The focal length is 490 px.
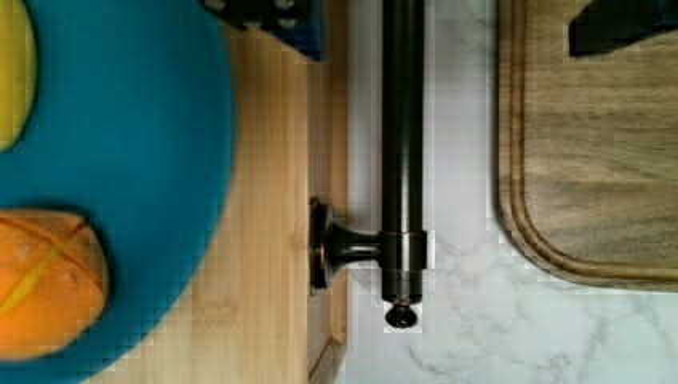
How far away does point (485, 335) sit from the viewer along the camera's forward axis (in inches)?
12.98

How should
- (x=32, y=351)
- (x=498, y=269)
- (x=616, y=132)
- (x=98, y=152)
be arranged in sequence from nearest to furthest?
(x=32, y=351) < (x=98, y=152) < (x=616, y=132) < (x=498, y=269)

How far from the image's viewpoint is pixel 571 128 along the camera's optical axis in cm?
30.4

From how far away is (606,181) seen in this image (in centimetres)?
30.1

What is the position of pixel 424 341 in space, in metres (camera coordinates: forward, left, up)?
(0.336, -0.053, -0.105)

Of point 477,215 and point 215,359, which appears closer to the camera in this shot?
point 215,359

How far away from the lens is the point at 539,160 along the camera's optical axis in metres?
0.307

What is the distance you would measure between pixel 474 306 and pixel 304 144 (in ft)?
0.607

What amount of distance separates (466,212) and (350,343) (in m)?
0.121

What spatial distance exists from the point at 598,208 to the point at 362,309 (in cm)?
16.5

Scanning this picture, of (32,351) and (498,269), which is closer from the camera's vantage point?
(32,351)

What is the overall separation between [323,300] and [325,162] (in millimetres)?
78

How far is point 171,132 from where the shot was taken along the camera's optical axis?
0.211 m

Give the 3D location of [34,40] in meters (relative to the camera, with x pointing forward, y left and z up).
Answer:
(0.217, 0.137, 0.064)

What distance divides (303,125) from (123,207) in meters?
0.086

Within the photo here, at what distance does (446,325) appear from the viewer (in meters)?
0.334

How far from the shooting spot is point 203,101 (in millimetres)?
201

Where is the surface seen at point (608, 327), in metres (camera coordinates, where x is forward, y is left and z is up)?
(0.317, -0.168, -0.090)

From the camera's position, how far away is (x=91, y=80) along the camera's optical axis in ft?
0.725

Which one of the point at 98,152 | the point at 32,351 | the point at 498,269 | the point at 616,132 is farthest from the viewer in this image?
the point at 498,269

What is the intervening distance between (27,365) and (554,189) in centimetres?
29.0

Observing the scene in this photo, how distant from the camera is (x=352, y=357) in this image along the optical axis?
34.4 centimetres

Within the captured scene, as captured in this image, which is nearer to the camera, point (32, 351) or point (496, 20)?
point (32, 351)
